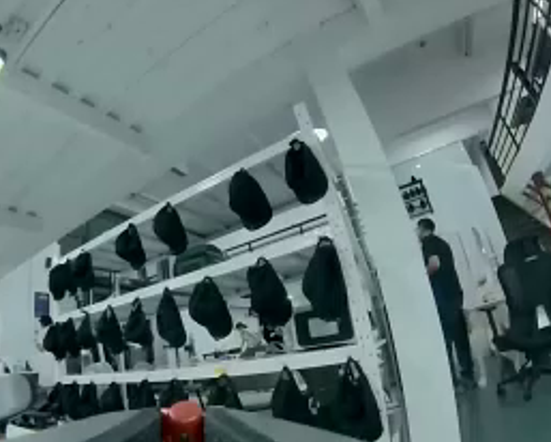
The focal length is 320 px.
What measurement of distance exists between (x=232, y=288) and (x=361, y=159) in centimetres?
94.1

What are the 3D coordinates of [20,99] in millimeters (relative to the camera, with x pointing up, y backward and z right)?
(849, -1621, -1599)

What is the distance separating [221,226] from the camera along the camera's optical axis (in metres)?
2.069

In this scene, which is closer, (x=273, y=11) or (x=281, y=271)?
(x=281, y=271)

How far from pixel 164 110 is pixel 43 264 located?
3419mm

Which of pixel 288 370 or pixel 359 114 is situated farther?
pixel 359 114

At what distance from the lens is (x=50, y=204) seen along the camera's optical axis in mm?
3053

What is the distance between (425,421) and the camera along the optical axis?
4.166ft

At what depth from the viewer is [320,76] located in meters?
1.962

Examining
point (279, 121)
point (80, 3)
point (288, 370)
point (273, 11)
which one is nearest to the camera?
point (288, 370)

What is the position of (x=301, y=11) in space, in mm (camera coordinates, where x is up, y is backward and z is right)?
(1318, -1931, 216)

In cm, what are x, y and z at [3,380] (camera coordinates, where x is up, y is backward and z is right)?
(-9.3, -12.9, -15.3)

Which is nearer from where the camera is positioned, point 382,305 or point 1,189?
point 382,305

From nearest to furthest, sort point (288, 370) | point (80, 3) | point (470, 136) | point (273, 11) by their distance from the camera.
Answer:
point (288, 370) → point (80, 3) → point (273, 11) → point (470, 136)

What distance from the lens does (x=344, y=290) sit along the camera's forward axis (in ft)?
3.657

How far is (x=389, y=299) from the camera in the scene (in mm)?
1482

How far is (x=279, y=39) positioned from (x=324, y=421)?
86.69 inches

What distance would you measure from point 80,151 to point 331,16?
224.2 cm

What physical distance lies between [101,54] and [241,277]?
165.4 centimetres

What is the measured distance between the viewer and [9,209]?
112.94 inches

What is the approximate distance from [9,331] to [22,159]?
305.7cm

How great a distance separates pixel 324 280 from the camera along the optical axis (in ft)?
3.578

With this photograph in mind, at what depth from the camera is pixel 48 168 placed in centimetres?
251.2
